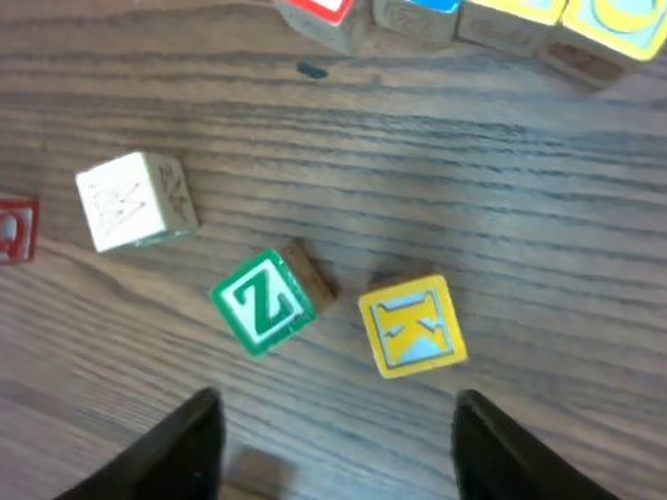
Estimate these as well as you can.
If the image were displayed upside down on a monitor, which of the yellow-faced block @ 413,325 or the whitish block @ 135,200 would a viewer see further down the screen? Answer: The whitish block
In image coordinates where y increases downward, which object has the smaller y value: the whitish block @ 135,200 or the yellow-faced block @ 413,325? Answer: The whitish block
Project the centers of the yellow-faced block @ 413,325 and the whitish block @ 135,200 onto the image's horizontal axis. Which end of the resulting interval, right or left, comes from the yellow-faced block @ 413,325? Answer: Right
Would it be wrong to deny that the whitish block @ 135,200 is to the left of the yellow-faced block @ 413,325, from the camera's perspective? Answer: Yes
